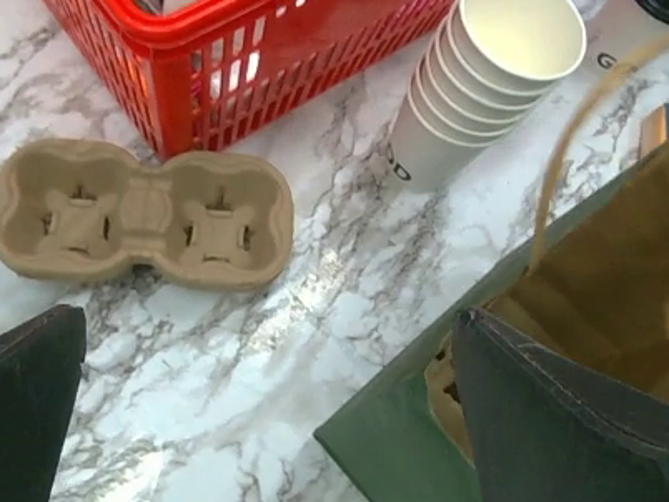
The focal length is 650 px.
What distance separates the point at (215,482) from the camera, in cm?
approximately 47.0 cm
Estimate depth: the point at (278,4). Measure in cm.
approximately 35.2 cm
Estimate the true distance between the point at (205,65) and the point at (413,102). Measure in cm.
approximately 16.9 cm
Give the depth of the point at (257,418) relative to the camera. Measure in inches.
approximately 19.4 in
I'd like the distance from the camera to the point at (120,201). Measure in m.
approximately 0.481 m
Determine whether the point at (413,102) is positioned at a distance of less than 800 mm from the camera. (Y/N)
Y
